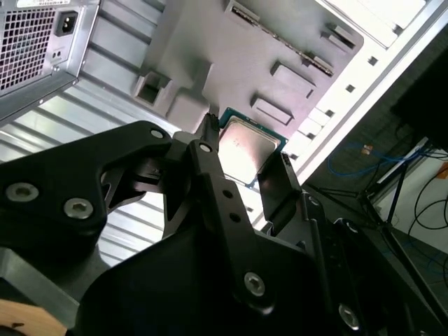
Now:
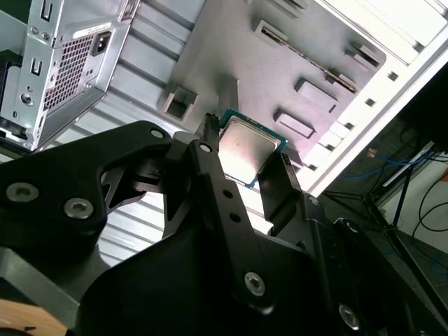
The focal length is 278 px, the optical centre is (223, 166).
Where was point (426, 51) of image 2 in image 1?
[405, 34]
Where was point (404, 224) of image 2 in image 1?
[399, 222]
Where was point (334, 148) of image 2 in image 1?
[314, 136]
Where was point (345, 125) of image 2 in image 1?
[325, 112]
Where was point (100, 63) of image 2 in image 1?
[69, 46]
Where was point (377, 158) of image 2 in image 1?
[373, 155]
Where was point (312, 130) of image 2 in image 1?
[290, 117]
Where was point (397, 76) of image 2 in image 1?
[376, 61]
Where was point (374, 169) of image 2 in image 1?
[370, 166]
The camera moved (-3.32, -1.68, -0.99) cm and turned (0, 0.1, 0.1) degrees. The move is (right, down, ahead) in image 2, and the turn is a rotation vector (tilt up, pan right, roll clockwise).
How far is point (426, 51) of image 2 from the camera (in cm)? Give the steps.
In image 1: (405, 34)
Lens distortion: small
Without the rotation = (405, 34) rotated by (0, -0.1, -0.1) degrees = (404, 34)
Parallax in x = 404 - 426 = -22 px
Pixels from centre = 404 - 223 = 181 px
Depth = (focal length * move right - pixels from centre * move ahead) / parallax = (278 * (-3.32) - 181 * (-0.99)) / (-22) = (-922.96 - (-179.19)) / (-22) = -743.77 / (-22) = 33.8 cm
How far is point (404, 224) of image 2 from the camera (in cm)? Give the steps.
In image 1: (399, 222)
Lens distortion: small
Without the rotation = (399, 222) rotated by (0, -0.1, -0.1) degrees = (398, 222)
Parallax in x = 398 - 404 = -6 px, too small to triangulate
Depth: about 144.7 cm
